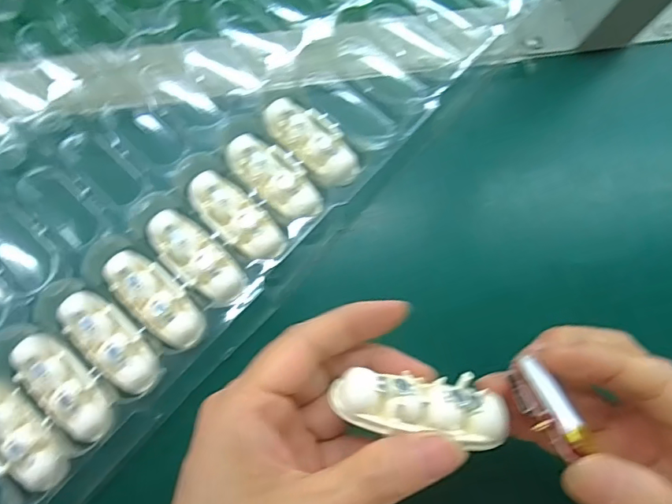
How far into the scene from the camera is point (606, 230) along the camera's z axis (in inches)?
11.29

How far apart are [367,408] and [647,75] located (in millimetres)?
284

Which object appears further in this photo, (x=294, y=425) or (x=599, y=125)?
(x=599, y=125)

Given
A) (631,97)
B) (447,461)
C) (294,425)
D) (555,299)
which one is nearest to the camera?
(447,461)

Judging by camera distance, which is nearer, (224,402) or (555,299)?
(224,402)

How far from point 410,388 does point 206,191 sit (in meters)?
0.151

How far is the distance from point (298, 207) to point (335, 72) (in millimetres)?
91

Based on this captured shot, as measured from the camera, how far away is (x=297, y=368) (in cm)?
18.1

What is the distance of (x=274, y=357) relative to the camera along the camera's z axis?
17.8 centimetres

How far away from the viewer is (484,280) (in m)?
0.285

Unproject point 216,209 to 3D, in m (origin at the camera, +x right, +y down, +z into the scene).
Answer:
(-0.066, -0.023, 0.261)

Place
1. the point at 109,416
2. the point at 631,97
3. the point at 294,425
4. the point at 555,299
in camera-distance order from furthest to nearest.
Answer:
the point at 631,97 > the point at 555,299 > the point at 109,416 > the point at 294,425

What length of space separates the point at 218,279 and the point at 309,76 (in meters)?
0.137

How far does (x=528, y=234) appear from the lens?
290mm

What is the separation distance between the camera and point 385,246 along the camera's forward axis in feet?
0.955

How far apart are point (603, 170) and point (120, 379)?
0.293 meters

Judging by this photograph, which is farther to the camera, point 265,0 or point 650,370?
point 265,0

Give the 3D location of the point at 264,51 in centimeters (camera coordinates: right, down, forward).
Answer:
(-4.5, -12.5, 30.0)

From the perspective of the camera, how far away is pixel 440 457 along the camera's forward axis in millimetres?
162

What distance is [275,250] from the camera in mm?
261

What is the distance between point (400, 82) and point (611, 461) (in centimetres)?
22.5

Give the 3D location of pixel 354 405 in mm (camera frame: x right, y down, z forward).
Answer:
(6, 56, 176)

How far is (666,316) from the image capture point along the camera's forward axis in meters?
0.283
